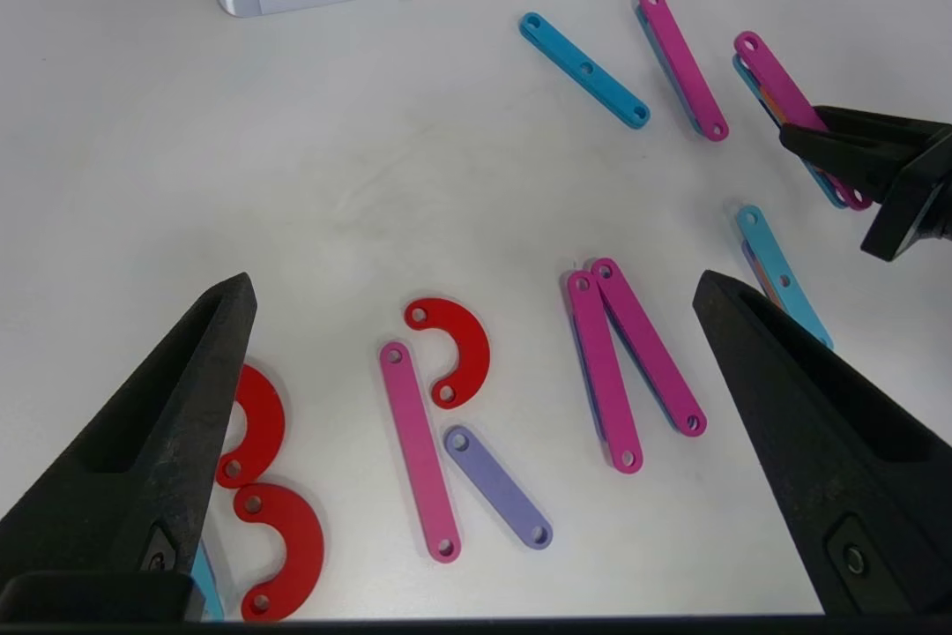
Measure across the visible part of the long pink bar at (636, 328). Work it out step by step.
True span ≈ 13.1 cm
Opposite edges: (597, 260), (698, 435)
Span in pixels = √((698 - 597)² + (435 - 260)²) = 202 px
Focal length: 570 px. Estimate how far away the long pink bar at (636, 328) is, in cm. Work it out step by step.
Depth = focal length × true span / span in pixels = 570 × 13.1 / 202 = 37.0 cm
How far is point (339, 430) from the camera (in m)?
0.327
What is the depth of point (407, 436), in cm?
32.9
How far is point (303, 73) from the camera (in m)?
0.374
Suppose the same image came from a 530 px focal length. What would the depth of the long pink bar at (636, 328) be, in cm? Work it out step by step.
Depth = focal length × true span / span in pixels = 530 × 13.1 / 202 = 34.4 cm
